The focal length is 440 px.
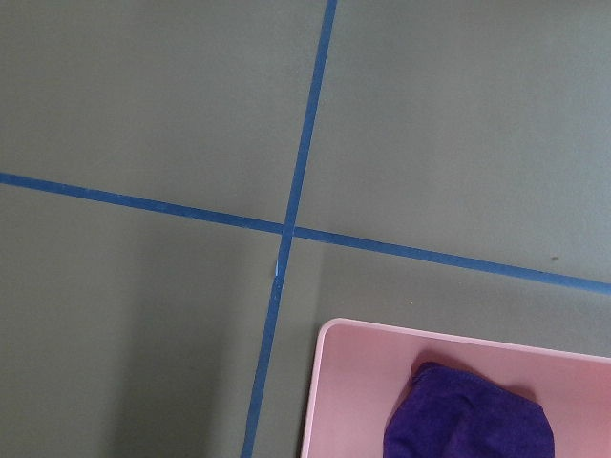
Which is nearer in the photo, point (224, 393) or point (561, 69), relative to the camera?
point (224, 393)

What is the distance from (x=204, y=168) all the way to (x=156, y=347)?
171 mm

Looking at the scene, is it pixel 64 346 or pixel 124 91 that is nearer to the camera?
pixel 64 346

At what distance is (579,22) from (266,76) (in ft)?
1.103

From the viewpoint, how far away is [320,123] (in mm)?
433

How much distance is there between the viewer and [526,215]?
43.3cm

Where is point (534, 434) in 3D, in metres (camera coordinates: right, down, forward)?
(0.199, 0.181, 0.385)

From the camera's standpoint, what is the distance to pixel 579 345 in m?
0.421

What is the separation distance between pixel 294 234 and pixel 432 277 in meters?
0.138

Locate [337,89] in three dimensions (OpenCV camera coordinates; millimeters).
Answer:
(31, -138, 438)

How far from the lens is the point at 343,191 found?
42.6 centimetres

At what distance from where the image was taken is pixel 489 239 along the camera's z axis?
1.404 ft

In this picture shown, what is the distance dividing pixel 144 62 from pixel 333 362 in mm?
339

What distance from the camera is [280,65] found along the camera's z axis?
43.8 cm

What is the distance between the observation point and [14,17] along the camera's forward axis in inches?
16.92

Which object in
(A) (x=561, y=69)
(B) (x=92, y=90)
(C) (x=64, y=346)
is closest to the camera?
(C) (x=64, y=346)

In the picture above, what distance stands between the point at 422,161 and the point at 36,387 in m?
0.410

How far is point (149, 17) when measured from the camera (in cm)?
43.7

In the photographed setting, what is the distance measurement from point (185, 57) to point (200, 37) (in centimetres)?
2.5

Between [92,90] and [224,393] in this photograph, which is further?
[92,90]

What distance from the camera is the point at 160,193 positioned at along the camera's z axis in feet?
1.364

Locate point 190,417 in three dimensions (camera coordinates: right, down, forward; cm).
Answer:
(-10.3, 16.9, 39.2)

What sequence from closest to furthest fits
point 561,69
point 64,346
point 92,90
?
point 64,346 → point 92,90 → point 561,69
